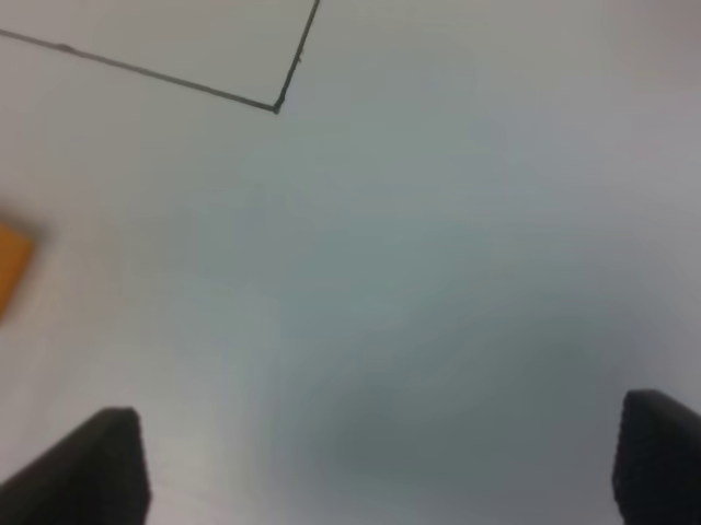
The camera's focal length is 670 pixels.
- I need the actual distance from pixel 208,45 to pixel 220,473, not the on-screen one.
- 17.8 cm
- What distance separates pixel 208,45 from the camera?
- 29.2 cm
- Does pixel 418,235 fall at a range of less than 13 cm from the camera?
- No
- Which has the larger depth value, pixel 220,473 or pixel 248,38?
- Pixel 248,38
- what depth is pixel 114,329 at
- 26.3 cm
